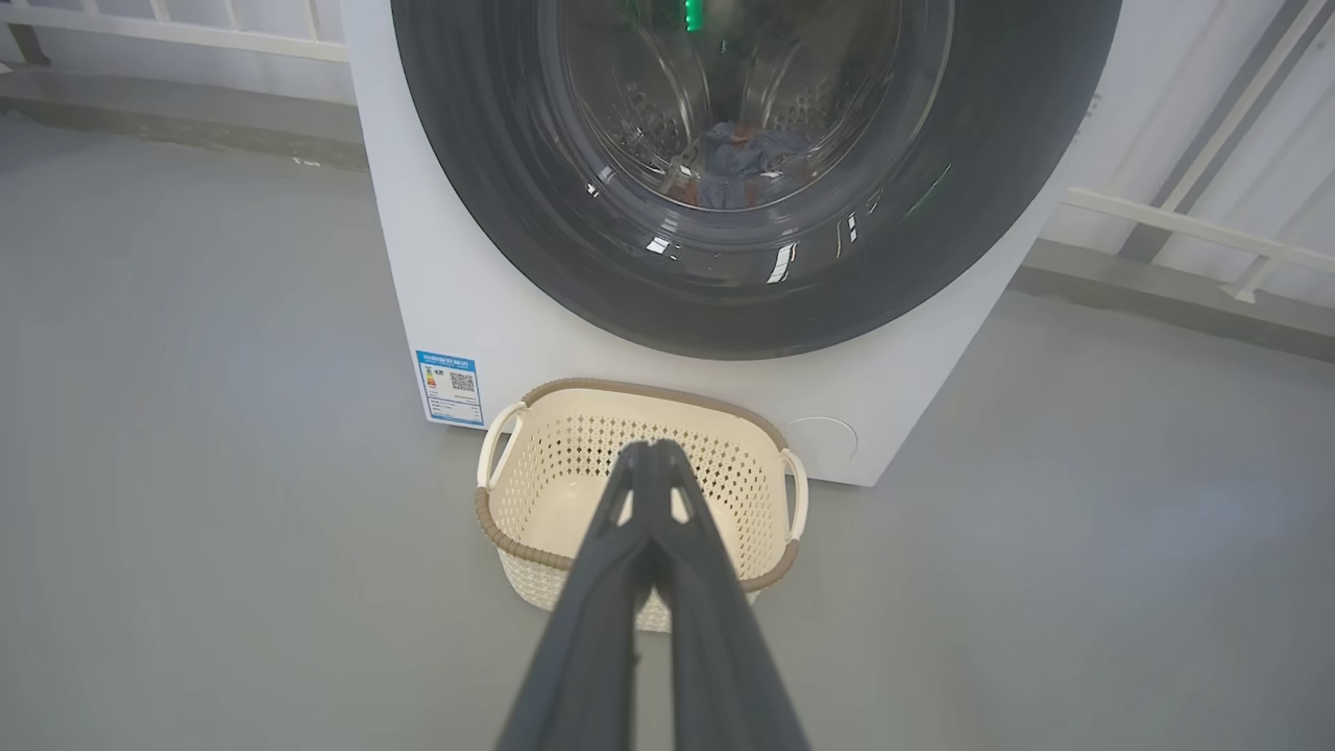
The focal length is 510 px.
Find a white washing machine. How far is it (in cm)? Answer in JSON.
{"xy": [841, 170], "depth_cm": 42.3}
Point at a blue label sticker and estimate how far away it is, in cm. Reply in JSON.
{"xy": [446, 371], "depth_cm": 56.1}
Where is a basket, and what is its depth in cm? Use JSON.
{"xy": [581, 415], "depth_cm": 56.4}
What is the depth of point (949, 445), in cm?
76.2
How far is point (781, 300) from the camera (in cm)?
43.5
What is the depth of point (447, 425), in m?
0.64
